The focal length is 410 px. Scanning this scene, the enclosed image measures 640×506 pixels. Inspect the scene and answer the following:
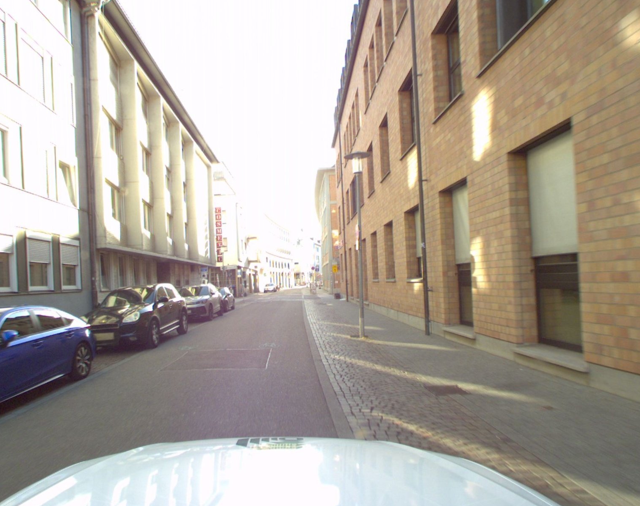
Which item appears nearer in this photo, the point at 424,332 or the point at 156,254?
the point at 424,332

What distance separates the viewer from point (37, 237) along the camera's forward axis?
1038cm

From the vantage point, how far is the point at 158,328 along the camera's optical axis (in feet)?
33.9

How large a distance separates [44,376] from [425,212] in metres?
9.39

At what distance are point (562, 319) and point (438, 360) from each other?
2.05 metres

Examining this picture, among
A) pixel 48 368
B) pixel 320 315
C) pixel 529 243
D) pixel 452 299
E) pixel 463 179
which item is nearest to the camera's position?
pixel 48 368

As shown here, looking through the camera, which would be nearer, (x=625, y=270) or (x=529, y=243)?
(x=625, y=270)

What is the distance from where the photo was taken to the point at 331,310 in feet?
69.3

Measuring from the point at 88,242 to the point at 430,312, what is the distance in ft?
36.8

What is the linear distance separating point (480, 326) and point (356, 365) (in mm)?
2741

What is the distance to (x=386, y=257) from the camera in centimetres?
1633

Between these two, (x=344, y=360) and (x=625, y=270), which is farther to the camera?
(x=344, y=360)

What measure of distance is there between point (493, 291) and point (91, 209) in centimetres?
1255

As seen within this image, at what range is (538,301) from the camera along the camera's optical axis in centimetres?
731

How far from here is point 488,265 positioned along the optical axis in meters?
8.16

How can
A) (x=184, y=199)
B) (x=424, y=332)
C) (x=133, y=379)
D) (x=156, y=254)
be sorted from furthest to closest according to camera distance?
1. (x=184, y=199)
2. (x=156, y=254)
3. (x=424, y=332)
4. (x=133, y=379)

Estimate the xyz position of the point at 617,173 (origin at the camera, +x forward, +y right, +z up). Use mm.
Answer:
(5272, 3313, 867)

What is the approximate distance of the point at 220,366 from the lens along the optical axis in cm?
731

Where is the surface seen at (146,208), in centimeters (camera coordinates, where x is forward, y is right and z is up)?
(1995, -888, 224)

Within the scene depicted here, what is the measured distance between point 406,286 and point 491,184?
19.4 feet

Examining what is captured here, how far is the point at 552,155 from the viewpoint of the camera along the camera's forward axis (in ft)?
22.5

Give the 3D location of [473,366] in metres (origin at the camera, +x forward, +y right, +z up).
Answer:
(7.06, 2.45, -1.86)

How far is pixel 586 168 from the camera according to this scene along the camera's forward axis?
5.73 m
